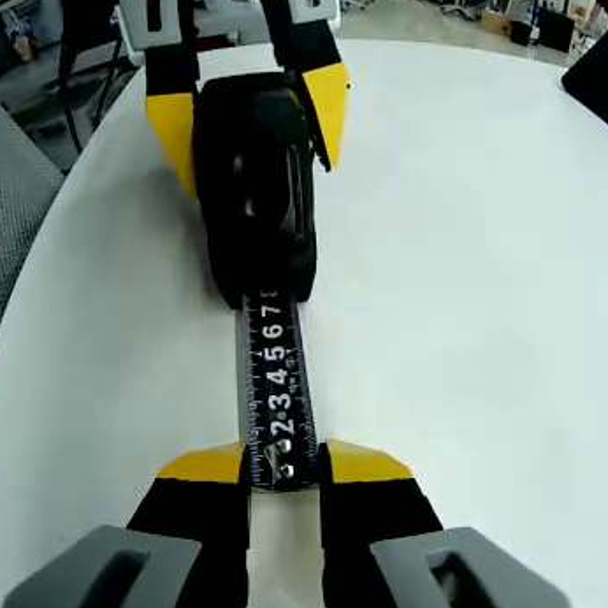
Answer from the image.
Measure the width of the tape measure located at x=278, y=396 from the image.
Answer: About 23 mm, judging by the image.
